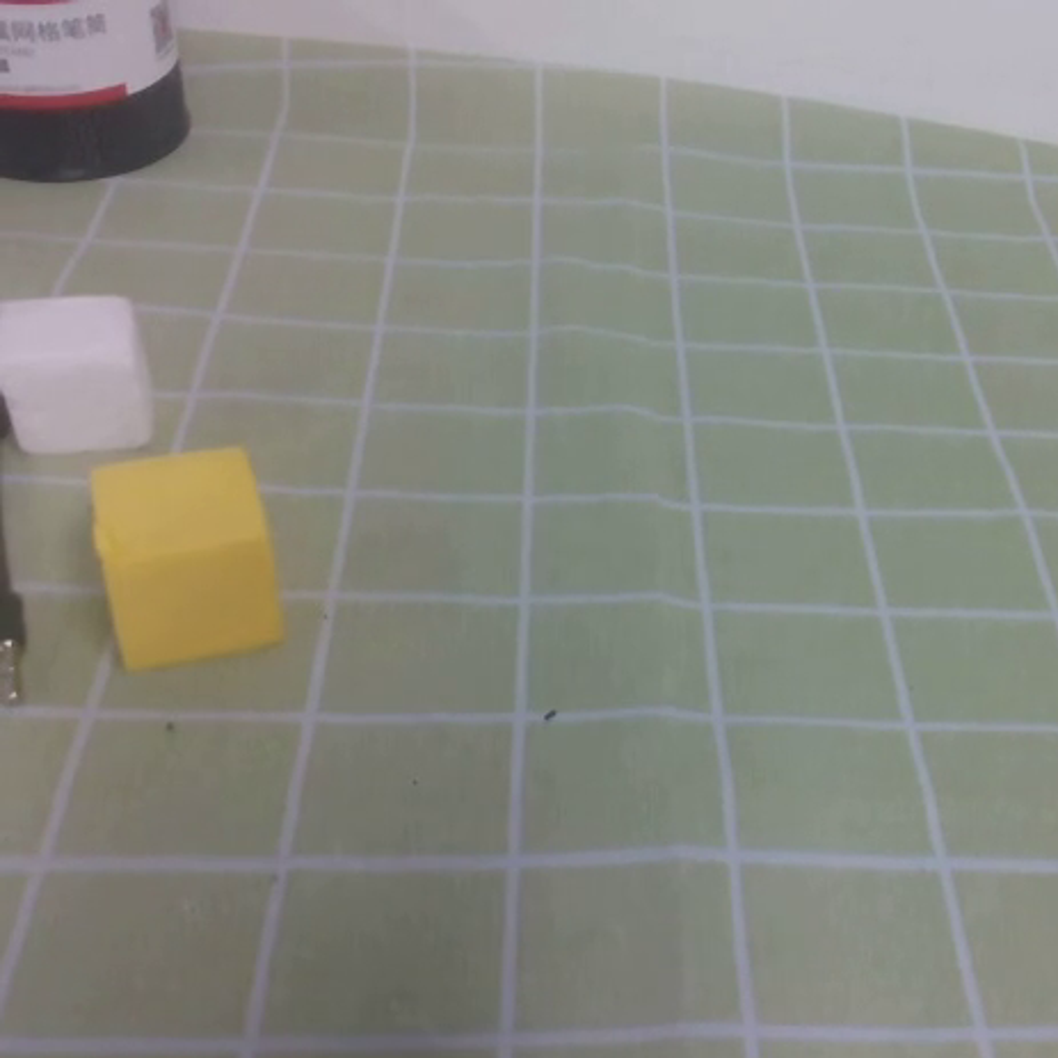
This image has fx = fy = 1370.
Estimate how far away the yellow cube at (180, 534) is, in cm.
32.3
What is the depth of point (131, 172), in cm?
49.4
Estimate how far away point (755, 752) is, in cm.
33.3
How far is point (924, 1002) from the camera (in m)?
0.290
